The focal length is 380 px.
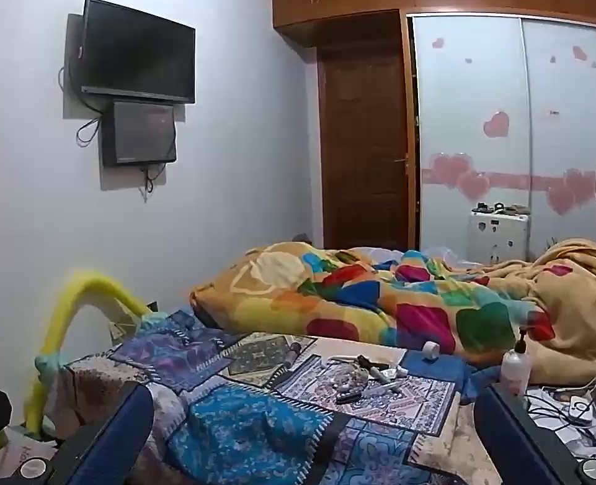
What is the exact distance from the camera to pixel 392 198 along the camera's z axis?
3.164 metres

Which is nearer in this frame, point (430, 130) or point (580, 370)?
point (580, 370)

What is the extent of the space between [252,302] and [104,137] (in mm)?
1007

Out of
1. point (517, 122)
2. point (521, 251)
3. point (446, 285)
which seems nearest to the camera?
point (446, 285)

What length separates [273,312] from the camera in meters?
1.033

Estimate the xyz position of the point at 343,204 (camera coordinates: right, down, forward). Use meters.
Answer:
(0.406, -0.340, 3.389)

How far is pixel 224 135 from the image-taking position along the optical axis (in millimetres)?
2274

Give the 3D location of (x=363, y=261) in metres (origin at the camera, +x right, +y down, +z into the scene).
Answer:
(0.268, 0.078, 1.566)

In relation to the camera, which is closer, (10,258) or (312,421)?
(312,421)

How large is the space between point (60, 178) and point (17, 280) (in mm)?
426

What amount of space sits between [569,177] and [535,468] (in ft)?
8.742

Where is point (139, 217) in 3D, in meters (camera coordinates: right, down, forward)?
(-0.743, -0.131, 1.689)

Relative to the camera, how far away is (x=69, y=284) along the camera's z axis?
1333 mm

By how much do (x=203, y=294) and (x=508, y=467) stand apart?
1.160m

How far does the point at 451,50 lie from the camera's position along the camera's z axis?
222.2 cm

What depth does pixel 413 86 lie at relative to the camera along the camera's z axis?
2378 millimetres

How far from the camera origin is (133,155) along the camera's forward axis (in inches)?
60.03

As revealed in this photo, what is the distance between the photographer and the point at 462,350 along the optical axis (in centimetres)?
80.8

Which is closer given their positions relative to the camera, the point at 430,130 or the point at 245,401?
the point at 245,401

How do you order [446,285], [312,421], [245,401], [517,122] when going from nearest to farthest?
[312,421]
[245,401]
[446,285]
[517,122]

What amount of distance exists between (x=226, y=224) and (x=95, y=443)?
2.309 metres

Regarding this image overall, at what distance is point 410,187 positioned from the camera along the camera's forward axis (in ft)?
8.278

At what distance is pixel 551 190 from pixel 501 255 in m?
0.672
